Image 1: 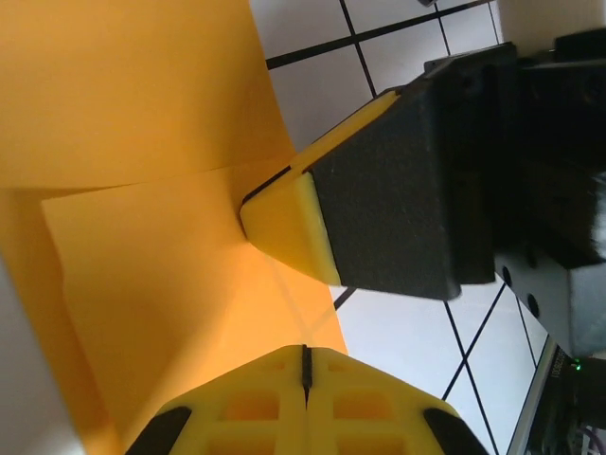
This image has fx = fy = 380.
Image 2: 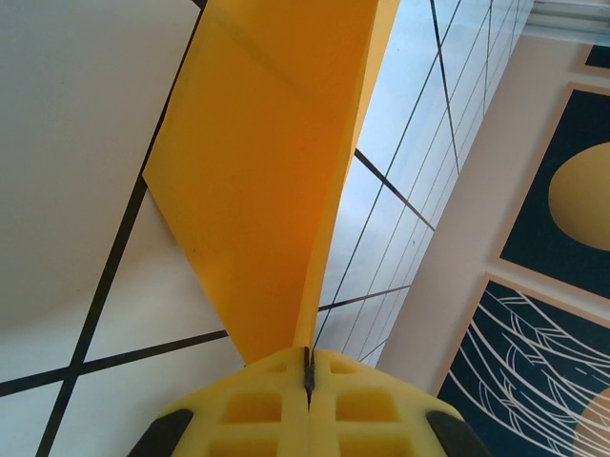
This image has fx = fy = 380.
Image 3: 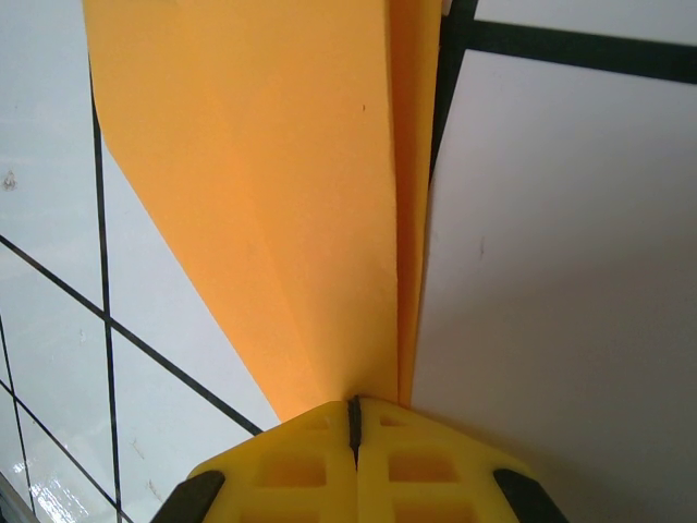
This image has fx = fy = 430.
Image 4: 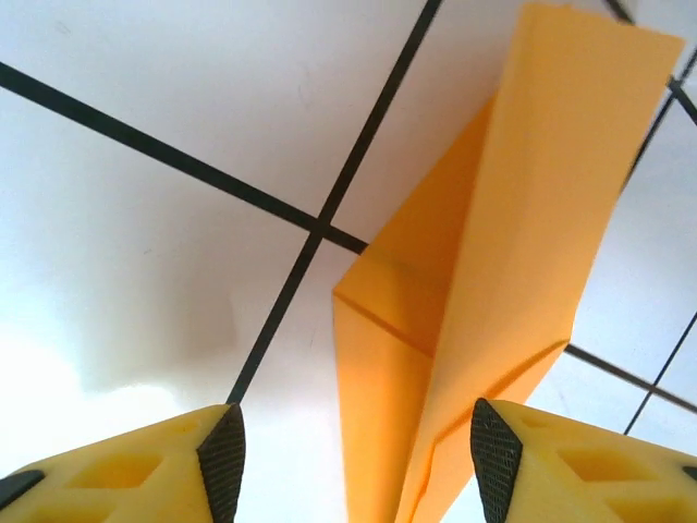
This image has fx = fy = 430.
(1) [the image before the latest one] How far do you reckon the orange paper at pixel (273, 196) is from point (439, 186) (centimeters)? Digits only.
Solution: 3.3
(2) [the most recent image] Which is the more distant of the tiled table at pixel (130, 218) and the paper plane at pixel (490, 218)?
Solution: paper plane
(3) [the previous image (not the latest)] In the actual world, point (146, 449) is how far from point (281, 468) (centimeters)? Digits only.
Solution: 11.1
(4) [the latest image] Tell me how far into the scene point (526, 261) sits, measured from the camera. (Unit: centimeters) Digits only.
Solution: 14.6
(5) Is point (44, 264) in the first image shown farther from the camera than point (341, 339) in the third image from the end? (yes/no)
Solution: No
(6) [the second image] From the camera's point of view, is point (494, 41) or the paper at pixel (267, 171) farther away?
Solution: point (494, 41)
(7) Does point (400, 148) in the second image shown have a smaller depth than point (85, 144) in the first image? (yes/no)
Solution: No
